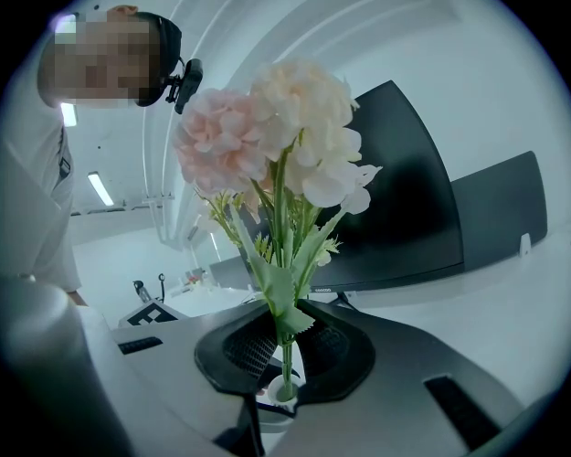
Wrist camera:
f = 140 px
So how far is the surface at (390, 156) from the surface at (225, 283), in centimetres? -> Best guess: 126cm.
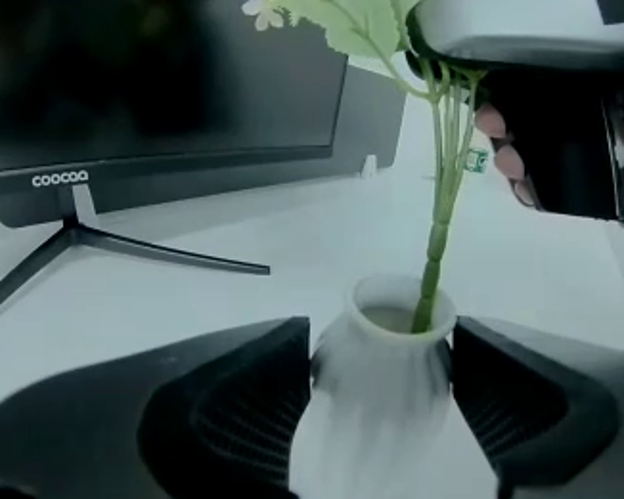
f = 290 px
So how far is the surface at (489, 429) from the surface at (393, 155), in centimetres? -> Best guess: 74cm.
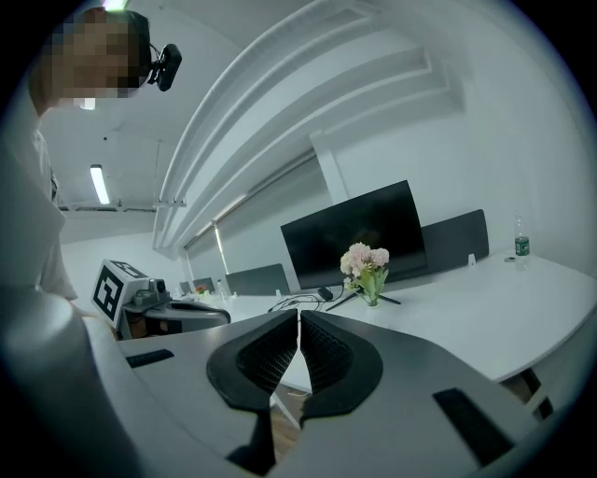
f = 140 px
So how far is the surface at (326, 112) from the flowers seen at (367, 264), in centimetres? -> Best guess: 97cm.
